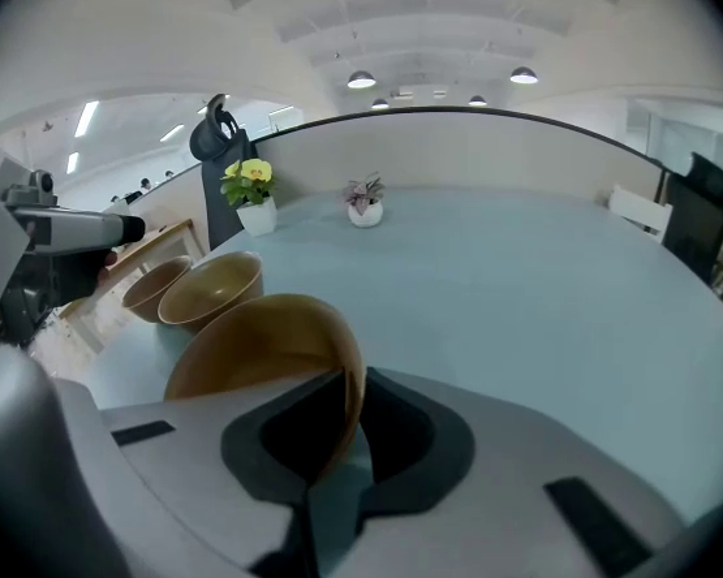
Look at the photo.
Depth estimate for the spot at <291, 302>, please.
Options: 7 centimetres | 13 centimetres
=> 13 centimetres
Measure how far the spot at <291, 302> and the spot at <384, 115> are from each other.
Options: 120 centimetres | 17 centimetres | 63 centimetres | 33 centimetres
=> 63 centimetres
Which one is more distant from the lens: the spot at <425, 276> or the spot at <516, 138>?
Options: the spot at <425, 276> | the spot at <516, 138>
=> the spot at <516, 138>
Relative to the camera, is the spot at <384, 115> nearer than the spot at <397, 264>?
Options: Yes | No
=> No
